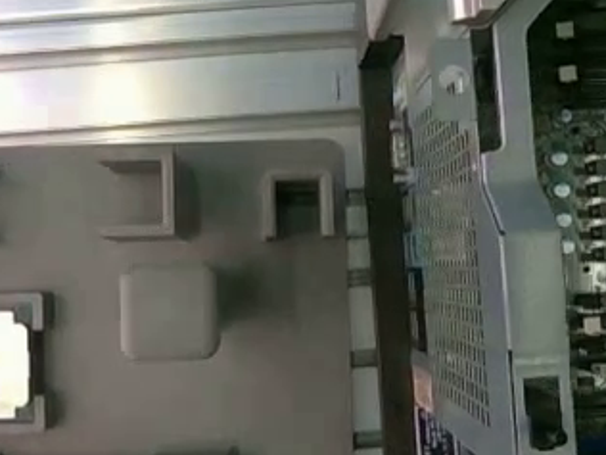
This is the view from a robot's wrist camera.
Camera distance of pixel (328, 406)? -> 0.365m
How far away from the viewer does pixel (96, 275) sit? -> 0.363m
What distance separates pixel (244, 225) from the camera? -> 0.368m
From this vantage point, how far off is pixel (371, 131)? -> 0.361m
